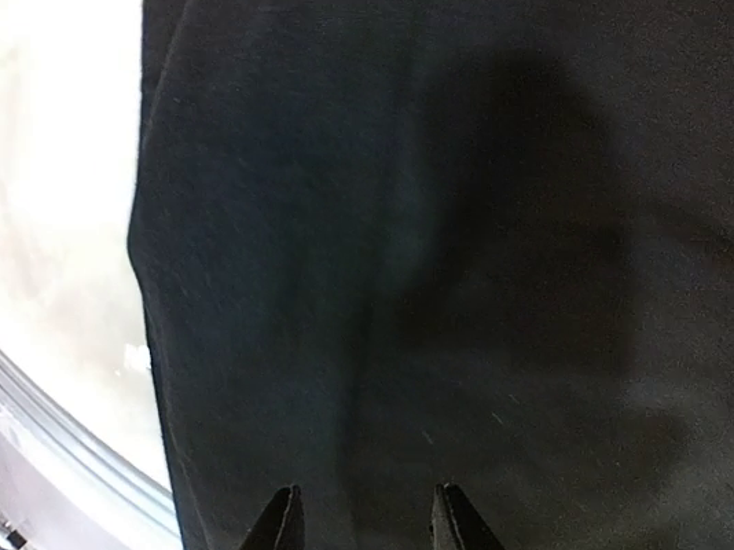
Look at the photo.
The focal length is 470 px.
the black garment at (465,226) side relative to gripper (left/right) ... right
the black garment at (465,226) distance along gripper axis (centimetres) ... 4.3
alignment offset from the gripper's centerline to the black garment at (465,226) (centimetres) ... right 2.4, then up 4.9
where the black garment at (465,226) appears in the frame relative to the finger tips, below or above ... above
